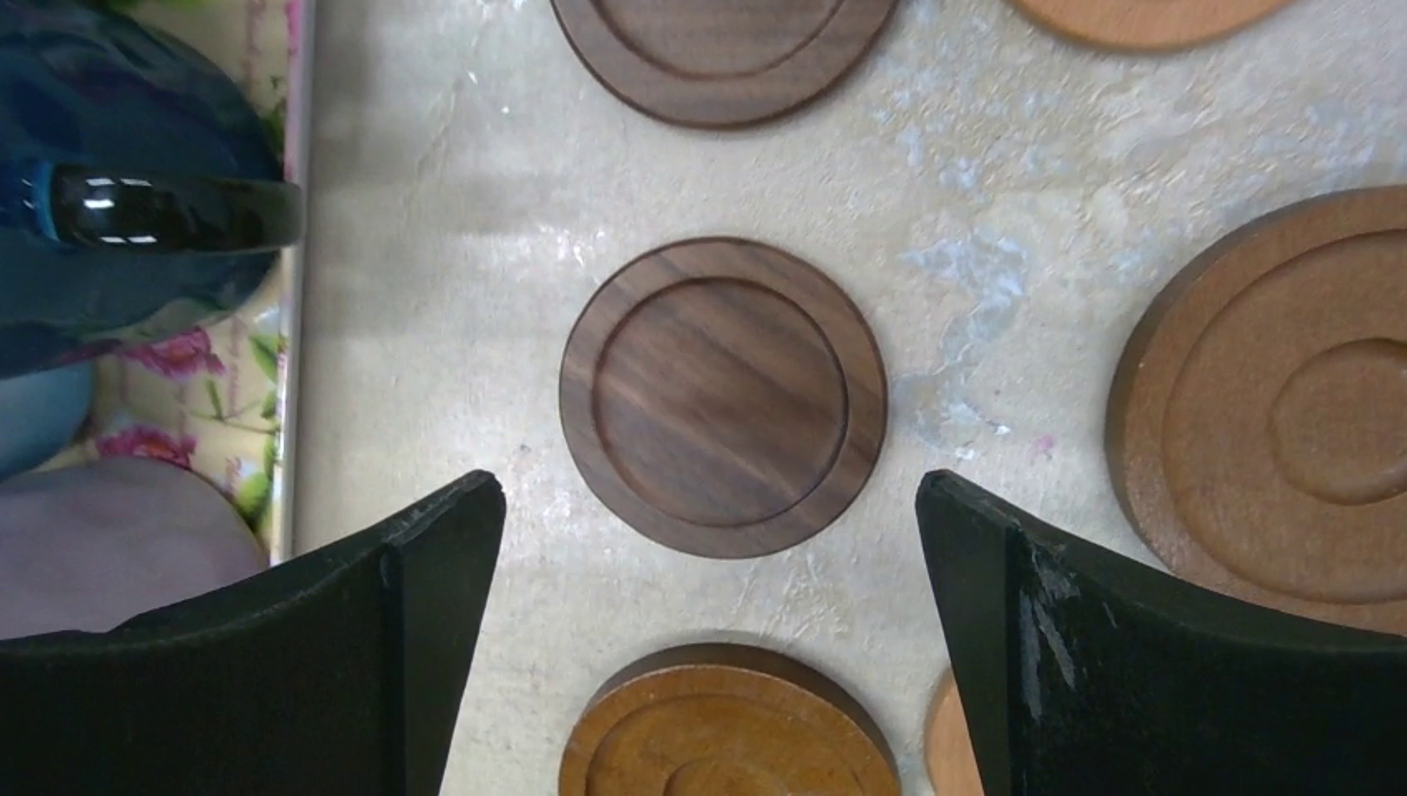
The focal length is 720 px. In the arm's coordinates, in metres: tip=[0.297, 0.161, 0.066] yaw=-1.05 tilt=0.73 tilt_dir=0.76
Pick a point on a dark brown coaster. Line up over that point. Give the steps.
Dark brown coaster: at (722, 393)
Spot straight below the gripper: (747, 431)
Gap right in the picture: about -0.007 m
Gap up in the picture: about 0.011 m
Picture right, in the arm's axes = (cos(yaw), sin(yaw)) = (cos(-1.05), sin(-1.05)) = (0.498, -0.867)
Picture up, in the arm's axes = (-sin(yaw), cos(yaw)) = (0.867, 0.498)
Move = gap right * picture right + gap up * picture up = -0.007 * (0.498, -0.867) + 0.011 * (0.867, 0.498) = (0.006, 0.012) m
New position = tip + move = (0.297, 0.161) + (0.006, 0.012) = (0.303, 0.173) m
Distance to move = sqrt(0.006^2 + 0.012^2) = 0.013 m
Lined up to begin with (within 0.02 m)? 0.013 < 0.02, so yes
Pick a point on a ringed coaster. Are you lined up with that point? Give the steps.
Ringed coaster: at (1286, 415)
Spot straight below the gripper: (747, 431)
Gap right in the picture: about 0.132 m
Gap up in the picture: about 0.009 m
Picture right, in the arm's axes = (cos(yaw), sin(yaw)) = (cos(-1.05), sin(-1.05)) = (0.498, -0.867)
Picture up, in the arm's axes = (-sin(yaw), cos(yaw)) = (0.867, 0.498)
Move = gap right * picture right + gap up * picture up = 0.132 * (0.498, -0.867) + 0.009 * (0.867, 0.498) = (0.074, -0.110) m
New position = tip + move = (0.297, 0.161) + (0.074, -0.110) = (0.371, 0.051) m
Distance to move = sqrt(0.074^2 + (-0.110)^2) = 0.133 m
Lined up (within 0.02 m)? 0.133 >= 0.02, so no
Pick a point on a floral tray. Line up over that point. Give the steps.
Floral tray: at (188, 362)
Spot straight below the gripper: (747, 431)
Gap right in the picture: about -0.174 m
Gap up in the picture: about 0.017 m
Picture right, in the arm's axes = (cos(yaw), sin(yaw)) = (cos(-1.05), sin(-1.05)) = (0.498, -0.867)
Picture up, in the arm's axes = (-sin(yaw), cos(yaw)) = (0.867, 0.498)
Move = gap right * picture right + gap up * picture up = -0.174 * (0.498, -0.867) + 0.017 * (0.867, 0.498) = (-0.072, 0.159) m
New position = tip + move = (0.297, 0.161) + (-0.072, 0.159) = (0.225, 0.320) m
Distance to move = sqrt((-0.072)^2 + 0.159^2) = 0.175 m
Lined up to begin with (within 0.02 m)? 0.175 >= 0.02, so no
